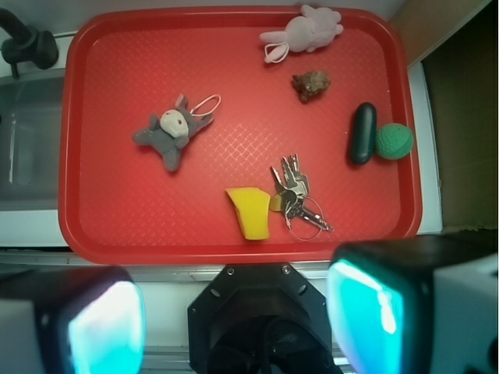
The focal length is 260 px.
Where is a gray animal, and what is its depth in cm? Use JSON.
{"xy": [172, 131], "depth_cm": 25.8}
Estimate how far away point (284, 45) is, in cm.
29.0
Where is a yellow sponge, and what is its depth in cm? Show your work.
Position in the image: (249, 213)
Opposite edges: (247, 187), (247, 239)
Size in the image = 239 - 187 = 52 px
Physical size ≈ 5.5 cm
Distance from the camera = focal length * physical size / size in the image = 260 * 5.5 / 52 = 27.5 cm
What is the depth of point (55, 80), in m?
0.299
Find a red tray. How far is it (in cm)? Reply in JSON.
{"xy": [235, 249], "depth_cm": 27.8}
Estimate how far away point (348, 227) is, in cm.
29.1
